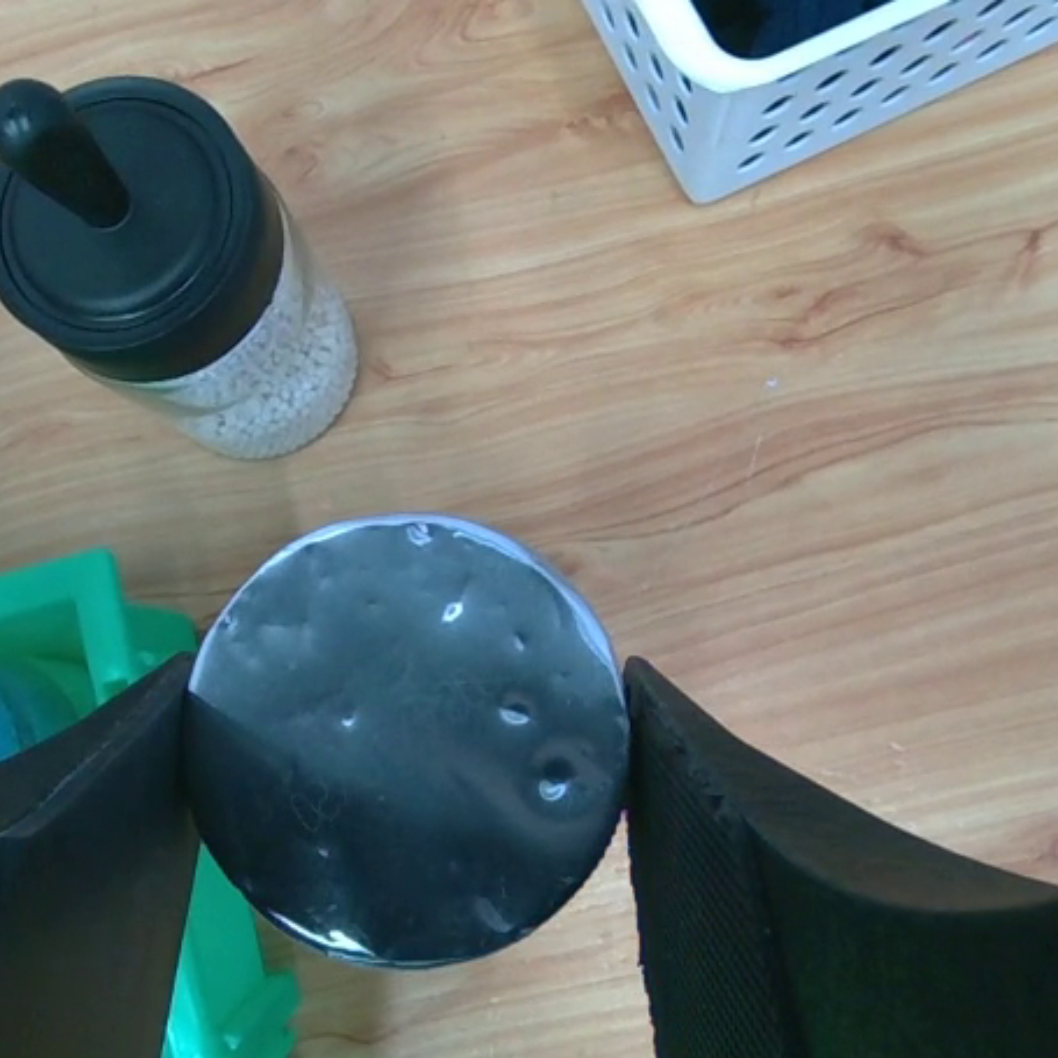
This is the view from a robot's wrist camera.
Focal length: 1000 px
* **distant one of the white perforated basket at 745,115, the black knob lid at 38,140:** white perforated basket
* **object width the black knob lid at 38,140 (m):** 0.014
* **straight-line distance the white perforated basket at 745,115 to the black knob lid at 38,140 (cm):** 16.7
